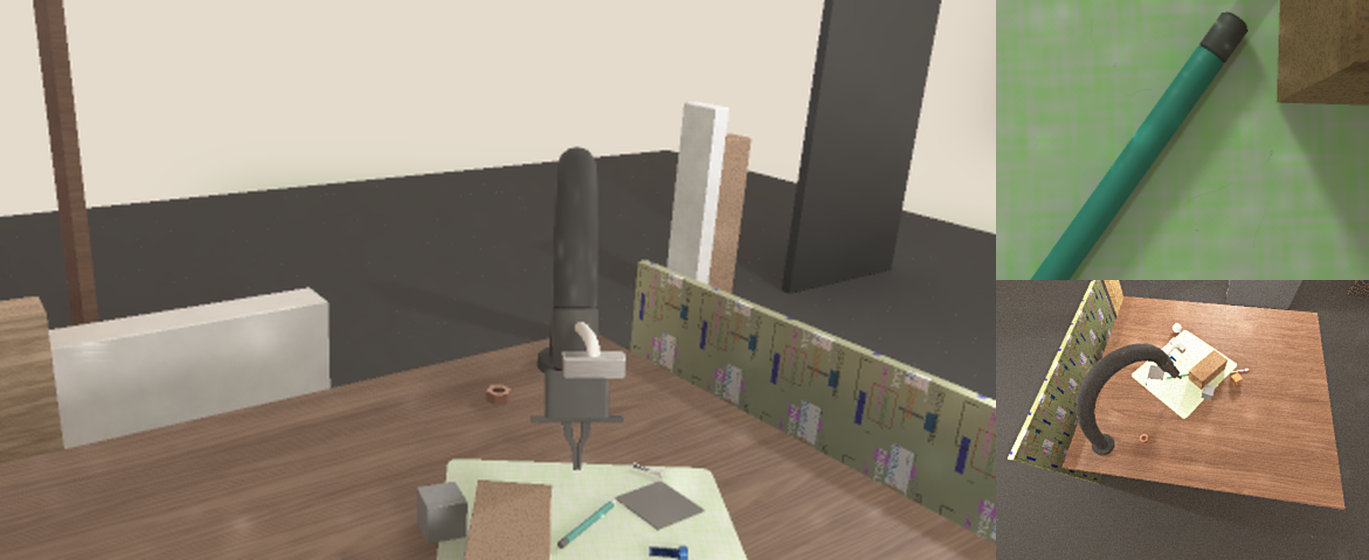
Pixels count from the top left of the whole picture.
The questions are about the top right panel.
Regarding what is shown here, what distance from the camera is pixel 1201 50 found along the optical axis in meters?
0.190

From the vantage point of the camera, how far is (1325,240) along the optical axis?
0.648 ft

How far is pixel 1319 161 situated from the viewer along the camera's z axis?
0.198 metres

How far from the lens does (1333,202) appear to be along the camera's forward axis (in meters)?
0.198

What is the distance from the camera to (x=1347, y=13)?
13.3 centimetres

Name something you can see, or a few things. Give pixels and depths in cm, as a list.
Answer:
- pen (1114, 188): 18.5 cm
